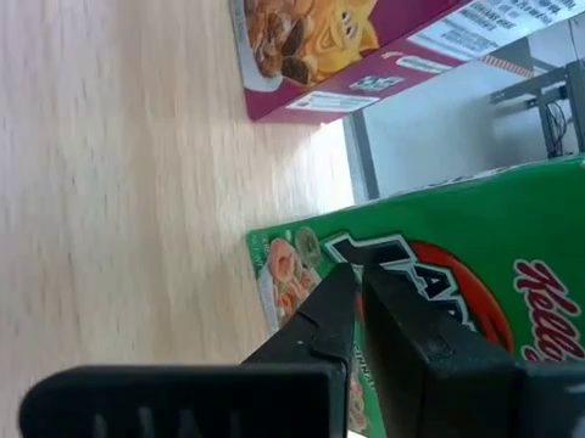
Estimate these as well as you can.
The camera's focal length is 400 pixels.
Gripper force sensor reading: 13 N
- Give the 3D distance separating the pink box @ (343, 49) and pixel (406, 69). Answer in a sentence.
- The distance of the pink box @ (343, 49) from pixel (406, 69) is about 2.2 cm.
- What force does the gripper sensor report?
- The gripper force sensor reports 13 N.
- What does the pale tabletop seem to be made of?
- Wood
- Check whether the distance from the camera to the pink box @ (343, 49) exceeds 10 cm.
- Yep.
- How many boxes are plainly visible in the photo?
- Two boxes
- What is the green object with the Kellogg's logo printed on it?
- A cereal box
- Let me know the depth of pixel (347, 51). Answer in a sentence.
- Seen from the camera, pixel (347, 51) lies at a depth of 11.7 cm.
